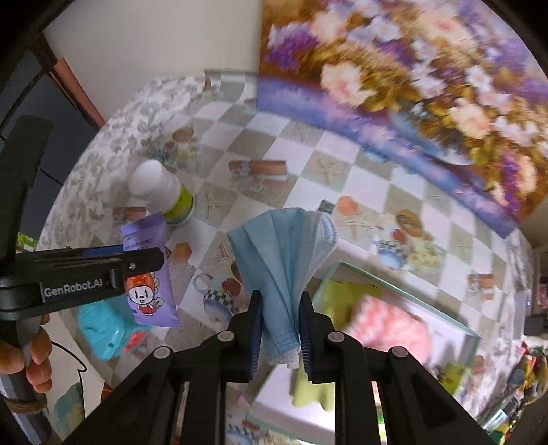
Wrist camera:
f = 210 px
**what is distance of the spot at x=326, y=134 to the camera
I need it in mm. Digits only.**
328

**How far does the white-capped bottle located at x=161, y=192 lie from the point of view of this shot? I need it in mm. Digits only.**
207

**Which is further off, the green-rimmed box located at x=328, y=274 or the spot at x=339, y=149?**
spot at x=339, y=149

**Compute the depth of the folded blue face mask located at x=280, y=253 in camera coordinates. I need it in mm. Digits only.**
121

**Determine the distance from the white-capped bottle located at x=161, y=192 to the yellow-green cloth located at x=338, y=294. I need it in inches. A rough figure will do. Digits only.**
9

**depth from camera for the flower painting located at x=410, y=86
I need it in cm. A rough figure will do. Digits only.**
19

